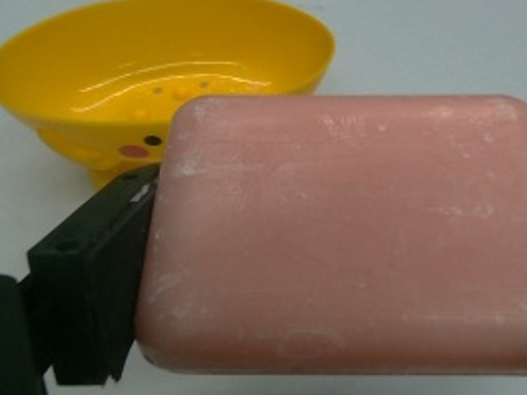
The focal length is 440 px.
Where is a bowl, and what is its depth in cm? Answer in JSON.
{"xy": [94, 76], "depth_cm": 18.4}
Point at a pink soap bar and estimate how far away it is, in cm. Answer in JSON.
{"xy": [364, 248], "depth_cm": 7.2}
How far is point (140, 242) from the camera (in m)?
0.077
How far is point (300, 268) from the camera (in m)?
0.071
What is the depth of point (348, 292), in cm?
6.9
